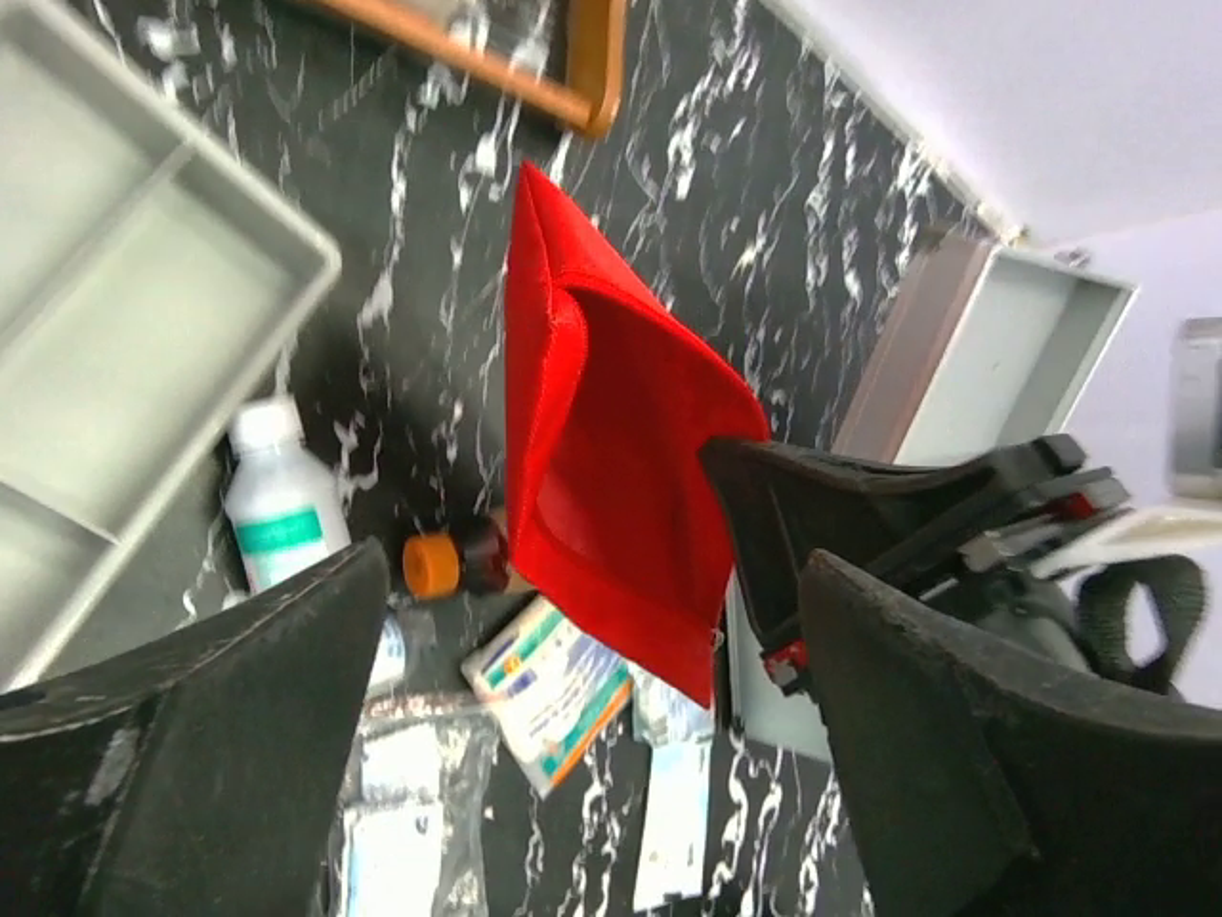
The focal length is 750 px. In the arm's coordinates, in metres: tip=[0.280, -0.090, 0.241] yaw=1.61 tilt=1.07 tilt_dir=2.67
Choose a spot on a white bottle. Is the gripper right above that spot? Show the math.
White bottle: pixel (281, 501)
Going straight down, the gripper lands at: (267, 512)
Gap right in the picture ≈ 0.005 m
Gap up in the picture ≈ 0.005 m
Picture right, in the arm's axes = (cos(yaw), sin(yaw)) = (cos(1.61), sin(1.61)) = (-0.039, 0.999)
Picture up, in the arm's axes = (-sin(yaw), cos(yaw)) = (-0.999, -0.039)
Move = gap right × picture right + gap up × picture up = 0.005 × (-0.039, 0.999) + 0.005 × (-0.999, -0.039) = (-0.005, 0.005) m
Target = tip + move = (0.280, -0.090) + (-0.005, 0.005) = (0.275, -0.085) m
Length of the move = √((-0.005)² + 0.005²) = 0.007 m
Lined up (within 0.02 m)? 0.007 < 0.02, so yes
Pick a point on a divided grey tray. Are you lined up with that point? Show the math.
Divided grey tray: pixel (159, 268)
Going straight down, the gripper lands at: (267, 512)
Gap right in the picture ≈ -0.031 m
Gap up in the picture ≈ 0.101 m
Picture right, in the arm's axes = (cos(yaw), sin(yaw)) = (cos(1.61), sin(1.61)) = (-0.039, 0.999)
Picture up, in the arm's axes = (-sin(yaw), cos(yaw)) = (-0.999, -0.039)
Move = gap right × picture right + gap up × picture up = -0.031 × (-0.039, 0.999) + 0.101 × (-0.999, -0.039) = (-0.100, -0.035) m
Target = tip + move = (0.280, -0.090) + (-0.100, -0.035) = (0.180, -0.125) m
Length of the move = √((-0.100)² + (-0.035)²) = 0.106 m
Lined up (within 0.02 m)? 0.106 ≥ 0.02, so no
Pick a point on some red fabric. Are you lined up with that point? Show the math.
Red fabric: pixel (617, 392)
Going straight down, the gripper lands at: (267, 512)
Gap right in the picture ≈ 0.090 m
Gap up in the picture ≈ 0.047 m
Picture right, in the arm's axes = (cos(yaw), sin(yaw)) = (cos(1.61), sin(1.61)) = (-0.039, 0.999)
Picture up, in the arm's axes = (-sin(yaw), cos(yaw)) = (-0.999, -0.039)
Move = gap right × picture right + gap up × picture up = 0.090 × (-0.039, 0.999) + 0.047 × (-0.999, -0.039) = (-0.050, 0.088) m
Target = tip + move = (0.280, -0.090) + (-0.050, 0.088) = (0.230, -0.002) m
Length of the move = √((-0.050)² + 0.088²) = 0.101 m
Lined up (within 0.02 m)? 0.101 ≥ 0.02, so no
